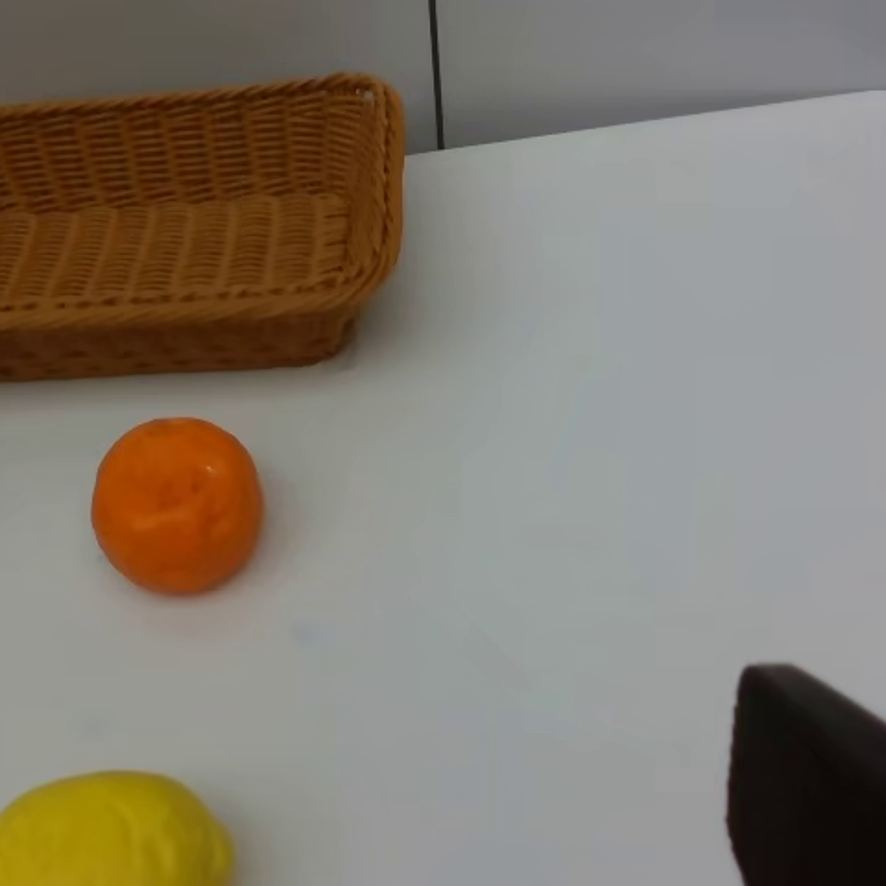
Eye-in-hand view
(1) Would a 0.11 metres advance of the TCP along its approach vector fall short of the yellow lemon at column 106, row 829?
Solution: yes
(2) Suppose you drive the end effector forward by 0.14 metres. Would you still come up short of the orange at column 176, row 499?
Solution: yes
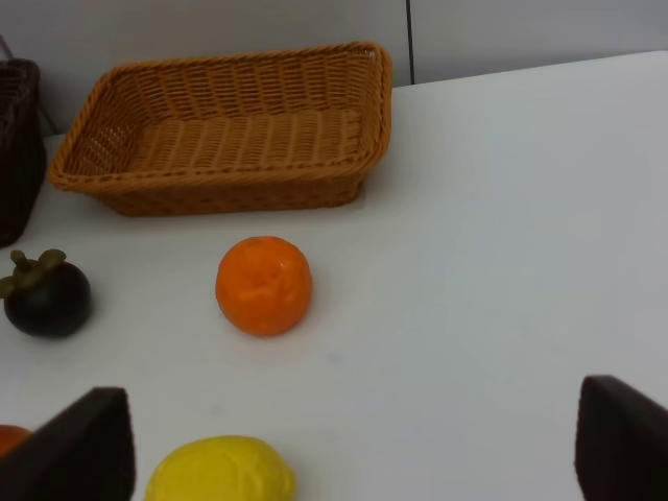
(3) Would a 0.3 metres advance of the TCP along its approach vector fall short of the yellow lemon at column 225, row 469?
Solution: no
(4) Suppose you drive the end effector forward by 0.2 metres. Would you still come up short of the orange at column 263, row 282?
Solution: yes
